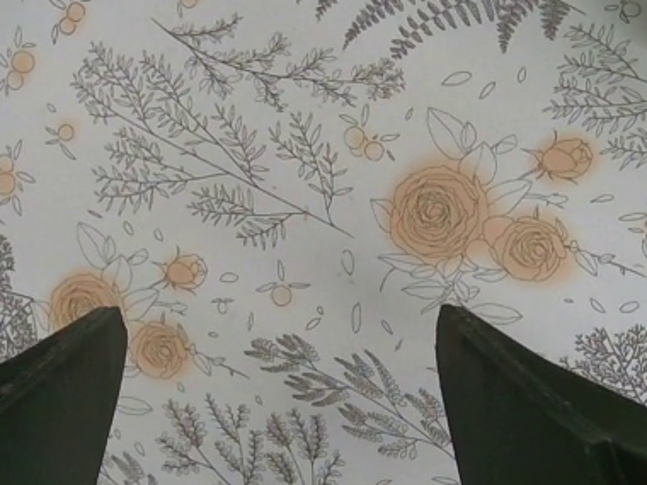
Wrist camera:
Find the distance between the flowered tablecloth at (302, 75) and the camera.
297 millimetres
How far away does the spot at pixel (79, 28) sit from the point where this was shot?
314 millimetres
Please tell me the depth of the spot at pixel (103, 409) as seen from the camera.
131 millimetres
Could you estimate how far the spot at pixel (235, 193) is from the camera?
303 millimetres
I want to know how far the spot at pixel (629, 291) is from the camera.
276 millimetres
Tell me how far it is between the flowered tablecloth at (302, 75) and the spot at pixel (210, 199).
70 millimetres
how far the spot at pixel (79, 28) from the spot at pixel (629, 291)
273 millimetres
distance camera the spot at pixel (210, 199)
305 millimetres
